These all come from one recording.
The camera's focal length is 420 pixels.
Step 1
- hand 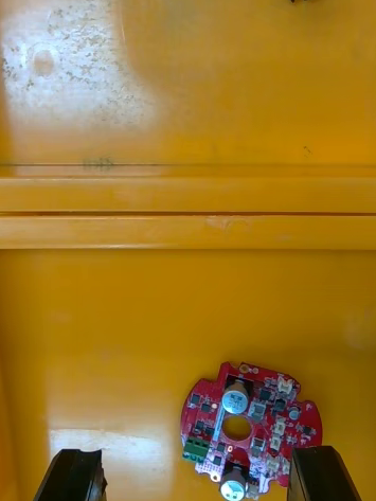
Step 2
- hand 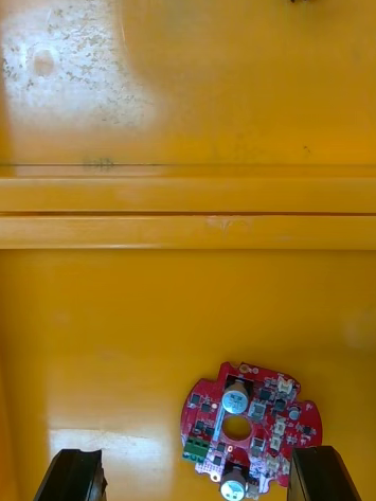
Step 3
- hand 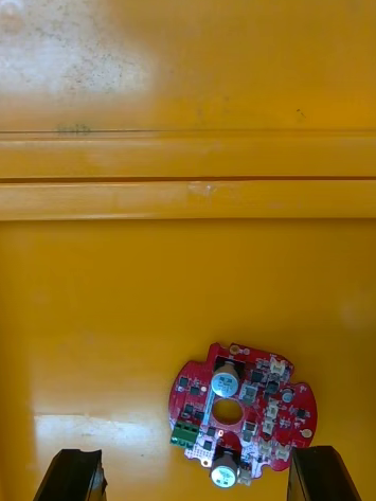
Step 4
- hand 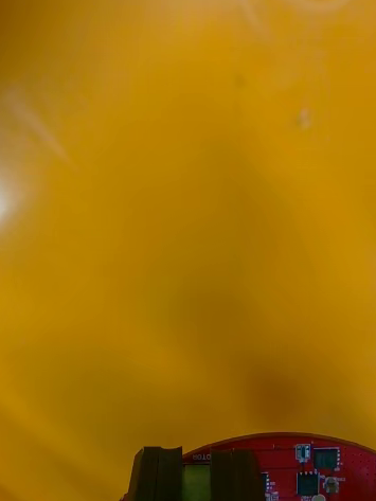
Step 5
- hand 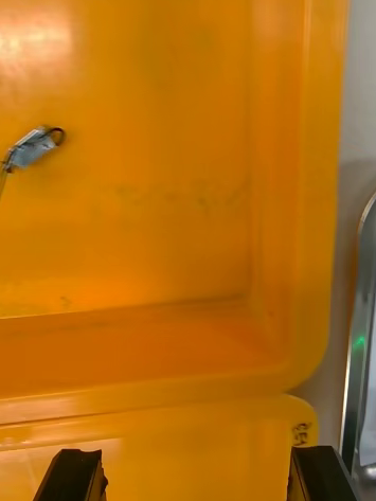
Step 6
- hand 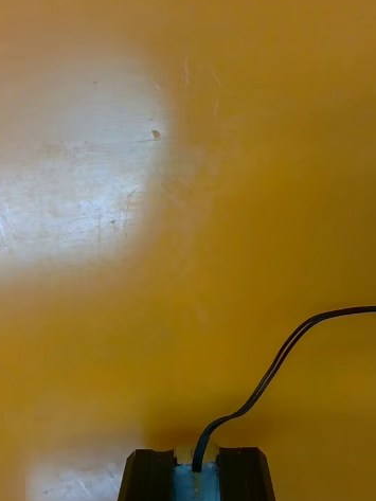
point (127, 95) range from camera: 3.9 inches
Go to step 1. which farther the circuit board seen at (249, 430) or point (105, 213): the circuit board seen at (249, 430)
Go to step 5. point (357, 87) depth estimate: 8.5 inches
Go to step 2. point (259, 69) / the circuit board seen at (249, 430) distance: 8.7 inches
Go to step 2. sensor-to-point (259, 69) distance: 9.0 inches
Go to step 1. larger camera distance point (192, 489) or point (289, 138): point (192, 489)
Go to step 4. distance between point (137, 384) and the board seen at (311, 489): 2.6 inches
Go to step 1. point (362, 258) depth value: 9.7 inches
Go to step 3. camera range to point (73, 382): 10.3 inches
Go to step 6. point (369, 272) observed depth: 4.0 inches
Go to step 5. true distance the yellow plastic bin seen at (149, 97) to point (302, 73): 3.4 inches
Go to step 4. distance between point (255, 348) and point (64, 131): 3.4 inches
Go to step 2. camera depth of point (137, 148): 9.5 inches
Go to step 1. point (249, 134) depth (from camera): 9.3 inches
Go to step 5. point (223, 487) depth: 11.9 inches
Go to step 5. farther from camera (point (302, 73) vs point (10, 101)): point (10, 101)
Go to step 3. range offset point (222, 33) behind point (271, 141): 2.0 inches
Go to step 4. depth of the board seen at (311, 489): 4.3 inches
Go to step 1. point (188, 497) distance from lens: 11.3 inches
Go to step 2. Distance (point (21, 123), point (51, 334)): 5.1 inches
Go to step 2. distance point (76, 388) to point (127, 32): 8.6 inches
